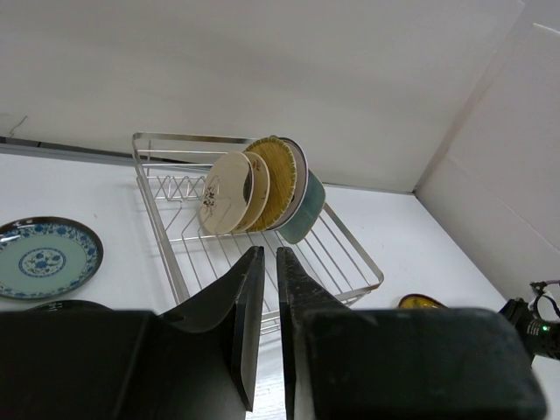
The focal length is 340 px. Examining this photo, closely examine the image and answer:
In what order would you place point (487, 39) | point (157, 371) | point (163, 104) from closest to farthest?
point (157, 371) → point (163, 104) → point (487, 39)

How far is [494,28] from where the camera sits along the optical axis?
2.668ft

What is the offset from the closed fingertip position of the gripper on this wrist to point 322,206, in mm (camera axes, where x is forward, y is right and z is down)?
(428, 73, -31)

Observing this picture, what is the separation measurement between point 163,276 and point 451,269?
0.67 metres

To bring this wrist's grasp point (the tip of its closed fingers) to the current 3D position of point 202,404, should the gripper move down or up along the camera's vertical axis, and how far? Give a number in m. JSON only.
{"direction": "down", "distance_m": 0.018}

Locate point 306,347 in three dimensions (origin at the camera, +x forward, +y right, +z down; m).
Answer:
(0.043, 0.003, 0.017)

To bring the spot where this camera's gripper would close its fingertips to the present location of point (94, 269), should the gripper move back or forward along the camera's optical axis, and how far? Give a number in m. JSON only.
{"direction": "forward", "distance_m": 0.328}

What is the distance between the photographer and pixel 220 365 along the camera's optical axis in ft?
0.20

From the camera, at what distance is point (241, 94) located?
711mm

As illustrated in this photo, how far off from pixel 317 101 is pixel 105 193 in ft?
1.60

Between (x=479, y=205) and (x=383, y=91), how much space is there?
41.5 cm

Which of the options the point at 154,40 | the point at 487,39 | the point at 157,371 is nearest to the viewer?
the point at 157,371

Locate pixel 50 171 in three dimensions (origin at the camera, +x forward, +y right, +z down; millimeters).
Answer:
(603, -414, -78)

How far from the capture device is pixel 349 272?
0.68m

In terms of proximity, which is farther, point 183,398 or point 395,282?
point 395,282

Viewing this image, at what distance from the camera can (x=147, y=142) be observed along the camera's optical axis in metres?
0.71

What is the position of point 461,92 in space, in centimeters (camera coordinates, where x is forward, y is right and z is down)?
(91.5, 48.3, -33.1)

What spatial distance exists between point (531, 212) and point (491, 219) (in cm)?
10.1

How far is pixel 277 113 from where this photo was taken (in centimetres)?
77.1

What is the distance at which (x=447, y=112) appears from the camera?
948mm

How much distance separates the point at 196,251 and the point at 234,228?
0.08m

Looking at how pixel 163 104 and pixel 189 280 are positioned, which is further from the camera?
pixel 163 104

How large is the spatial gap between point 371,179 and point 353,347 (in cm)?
103.6

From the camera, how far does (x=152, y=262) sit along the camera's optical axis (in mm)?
537

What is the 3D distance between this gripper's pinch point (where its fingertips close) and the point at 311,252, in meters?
0.55

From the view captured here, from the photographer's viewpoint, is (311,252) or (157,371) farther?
(311,252)

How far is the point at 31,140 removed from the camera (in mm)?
632
